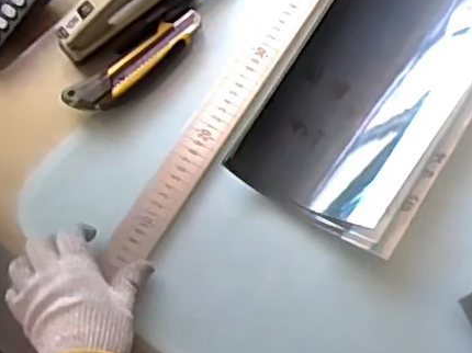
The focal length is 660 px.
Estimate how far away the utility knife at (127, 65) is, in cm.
62.7
